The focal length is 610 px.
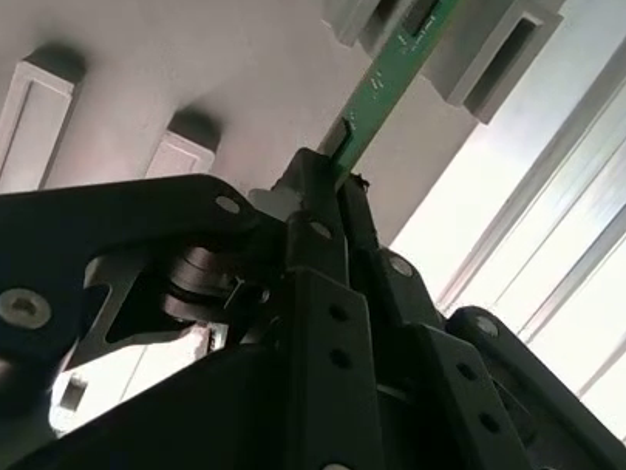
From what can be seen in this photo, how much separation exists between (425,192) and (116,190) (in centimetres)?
13.4

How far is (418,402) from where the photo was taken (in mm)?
97

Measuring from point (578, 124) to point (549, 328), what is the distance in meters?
0.088

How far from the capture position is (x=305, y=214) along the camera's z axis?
0.418 ft

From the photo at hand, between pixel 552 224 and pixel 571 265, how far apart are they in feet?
0.068

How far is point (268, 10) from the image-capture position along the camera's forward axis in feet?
0.597

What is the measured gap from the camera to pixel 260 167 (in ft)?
0.679

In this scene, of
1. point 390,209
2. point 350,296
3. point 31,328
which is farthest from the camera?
point 390,209

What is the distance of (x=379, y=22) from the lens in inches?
6.63

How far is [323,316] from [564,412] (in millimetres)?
48

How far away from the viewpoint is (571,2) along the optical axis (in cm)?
19.2

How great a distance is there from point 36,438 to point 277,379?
0.101 ft

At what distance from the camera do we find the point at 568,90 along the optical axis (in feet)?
0.676

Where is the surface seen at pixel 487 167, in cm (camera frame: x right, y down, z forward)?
(6.1, -2.4, 21.9)

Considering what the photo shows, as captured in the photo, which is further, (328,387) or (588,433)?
(588,433)

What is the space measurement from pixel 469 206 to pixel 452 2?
0.305 feet

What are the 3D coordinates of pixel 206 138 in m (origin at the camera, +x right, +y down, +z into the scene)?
(-0.035, -0.031, 0.198)

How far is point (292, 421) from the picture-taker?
72 millimetres

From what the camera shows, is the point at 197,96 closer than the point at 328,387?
No

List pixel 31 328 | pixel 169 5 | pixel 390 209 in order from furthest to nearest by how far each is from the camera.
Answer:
pixel 390 209 > pixel 169 5 > pixel 31 328

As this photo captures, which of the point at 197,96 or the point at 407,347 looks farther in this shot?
the point at 197,96

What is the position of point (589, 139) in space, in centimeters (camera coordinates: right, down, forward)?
(9.5, -3.3, 21.5)

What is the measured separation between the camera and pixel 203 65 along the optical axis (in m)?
0.189
